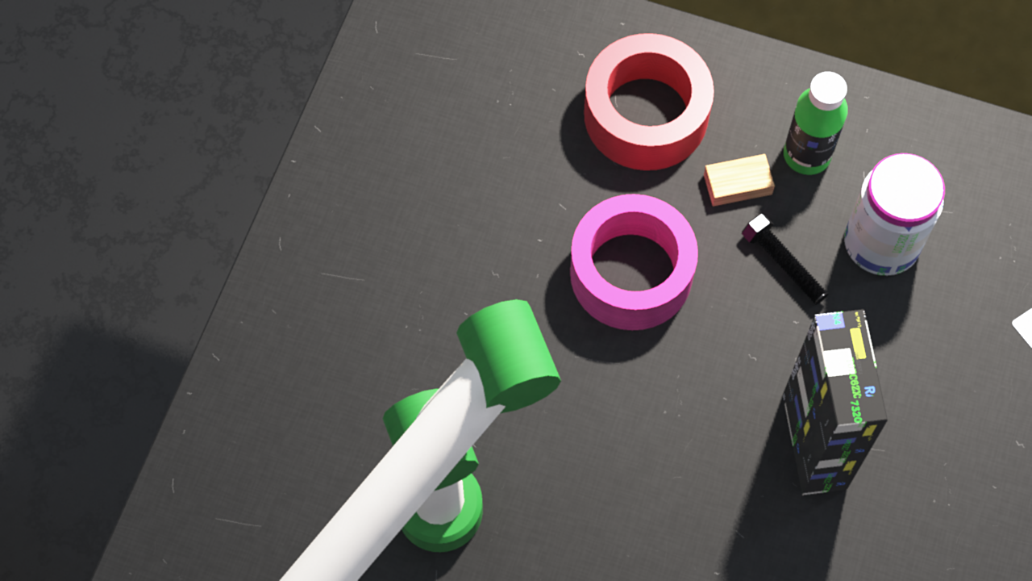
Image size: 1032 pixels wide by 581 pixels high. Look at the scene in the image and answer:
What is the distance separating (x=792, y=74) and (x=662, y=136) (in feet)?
0.536

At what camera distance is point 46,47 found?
8.306 feet

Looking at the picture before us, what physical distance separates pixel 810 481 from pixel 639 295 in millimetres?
211

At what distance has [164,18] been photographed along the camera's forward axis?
2550 mm

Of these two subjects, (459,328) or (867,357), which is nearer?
(459,328)

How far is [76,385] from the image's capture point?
2.335 m

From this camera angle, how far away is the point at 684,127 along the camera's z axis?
5.238ft

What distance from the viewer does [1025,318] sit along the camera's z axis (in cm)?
157.7

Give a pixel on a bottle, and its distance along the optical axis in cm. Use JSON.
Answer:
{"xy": [817, 124], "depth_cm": 155.1}

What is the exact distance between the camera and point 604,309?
1.547 metres

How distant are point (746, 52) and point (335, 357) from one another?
18.90 inches

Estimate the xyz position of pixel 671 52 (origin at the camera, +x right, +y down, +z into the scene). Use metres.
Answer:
(0.140, -0.214, 1.626)

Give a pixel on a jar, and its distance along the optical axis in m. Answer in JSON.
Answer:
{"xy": [894, 214], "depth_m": 1.491}

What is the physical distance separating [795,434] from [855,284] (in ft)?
0.528

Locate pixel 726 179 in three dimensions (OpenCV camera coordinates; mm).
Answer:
(187, -99, 1609)

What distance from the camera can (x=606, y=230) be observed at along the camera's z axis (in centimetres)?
158.4

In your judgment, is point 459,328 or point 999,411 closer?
point 459,328

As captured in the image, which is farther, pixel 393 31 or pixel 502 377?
pixel 393 31

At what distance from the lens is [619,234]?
1.606 metres
